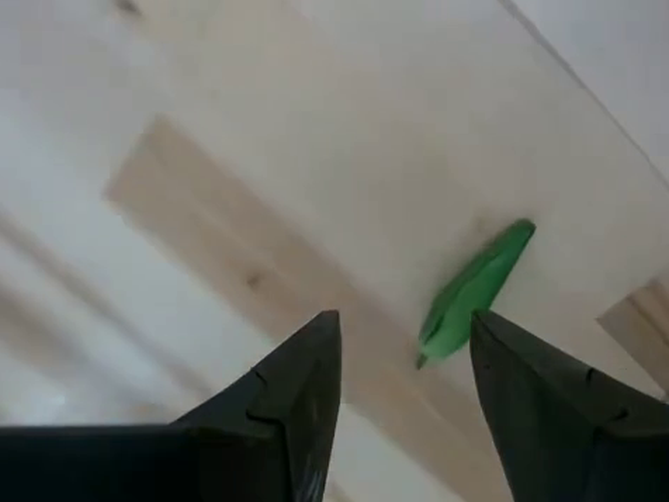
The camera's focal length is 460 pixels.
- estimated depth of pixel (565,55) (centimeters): 12.4
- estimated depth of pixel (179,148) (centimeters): 15.2
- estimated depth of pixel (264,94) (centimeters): 14.2
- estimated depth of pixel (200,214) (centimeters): 15.9
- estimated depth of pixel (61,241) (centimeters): 17.2
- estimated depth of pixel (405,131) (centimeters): 13.8
